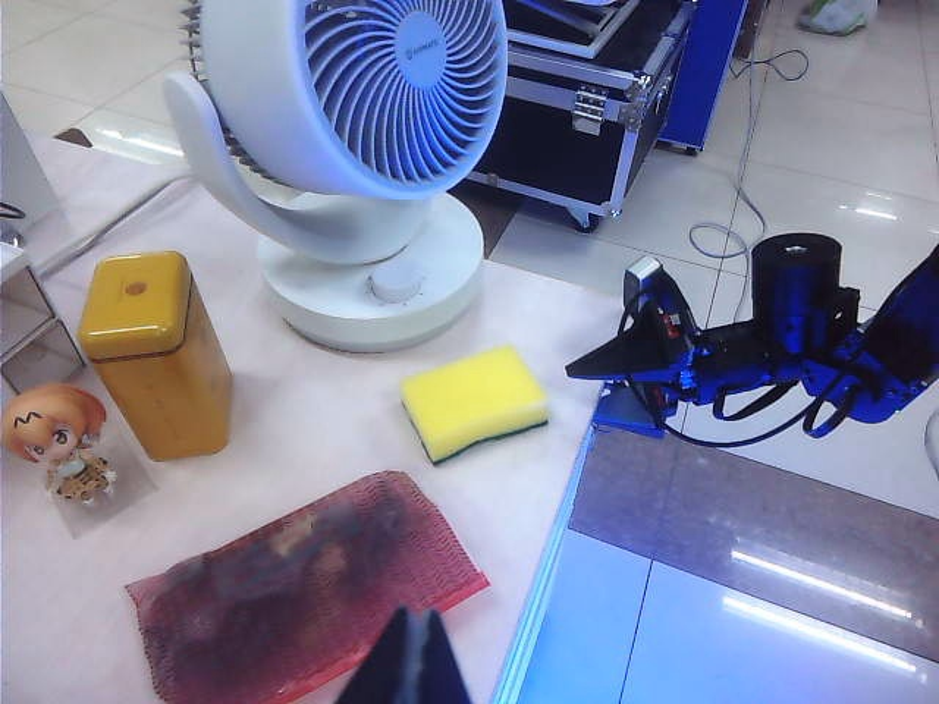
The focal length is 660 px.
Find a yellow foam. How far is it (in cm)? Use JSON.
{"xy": [480, 396], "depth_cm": 52.0}
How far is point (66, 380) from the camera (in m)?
0.56
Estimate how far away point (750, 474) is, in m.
1.41
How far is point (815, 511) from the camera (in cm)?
135.4
